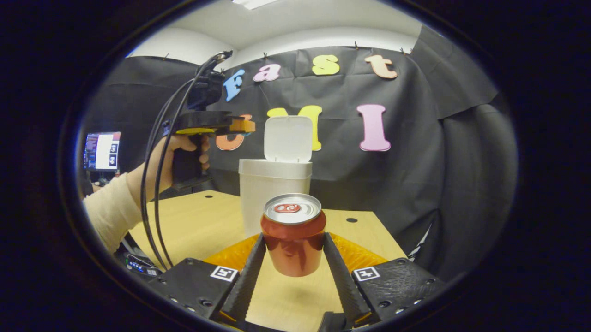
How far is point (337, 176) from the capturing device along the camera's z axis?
0.764m

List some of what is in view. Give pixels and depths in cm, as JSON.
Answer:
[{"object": "red pop can", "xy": [292, 240], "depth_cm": 10.3}]

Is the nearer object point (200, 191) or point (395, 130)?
point (395, 130)

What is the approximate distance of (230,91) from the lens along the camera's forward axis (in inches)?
39.12

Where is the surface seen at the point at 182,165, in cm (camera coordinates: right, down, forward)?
(-16.9, -0.9, 16.7)

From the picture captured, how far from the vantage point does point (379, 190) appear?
27.66 inches

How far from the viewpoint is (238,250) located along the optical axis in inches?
3.79

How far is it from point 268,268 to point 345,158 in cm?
66.3

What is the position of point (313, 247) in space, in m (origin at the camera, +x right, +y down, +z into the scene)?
(0.014, 0.077, 0.113)

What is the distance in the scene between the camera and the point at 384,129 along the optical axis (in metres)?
0.647

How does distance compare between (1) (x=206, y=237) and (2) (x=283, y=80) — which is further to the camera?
(2) (x=283, y=80)

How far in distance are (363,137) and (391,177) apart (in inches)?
11.40

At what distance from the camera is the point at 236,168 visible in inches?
37.33

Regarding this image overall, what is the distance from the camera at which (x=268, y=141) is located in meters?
0.570

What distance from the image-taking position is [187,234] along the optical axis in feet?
1.189

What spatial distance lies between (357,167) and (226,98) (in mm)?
1171

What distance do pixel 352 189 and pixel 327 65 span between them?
3.135ft

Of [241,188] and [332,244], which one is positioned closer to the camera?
[332,244]
